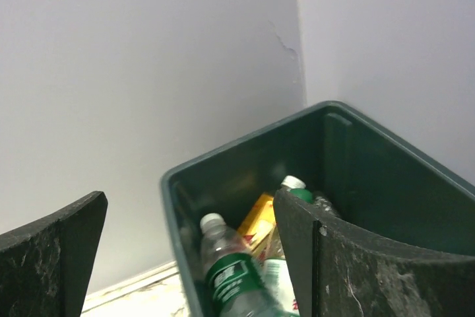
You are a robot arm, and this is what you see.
1. Trimming the picture strip by strip from its top, does the bottle at (x=243, y=298) survive longer than the wide white cap at (x=293, y=183)?
yes
2. Is the statement 'the bottle at (x=243, y=298) is to the right of the gripper, as the camera sees it' true or false?
true
3. Suppose someone stood far beyond both objects, looking straight back toward the camera. Which would be farther from them, the bottle at (x=243, y=298) or the wide white cap at (x=293, y=183)?
the bottle
4. Reading the photo as a north-up map, which of the wide white cap at (x=293, y=183) or the bottle at (x=243, y=298) would you reach first when walking in from its southern edge?
the bottle
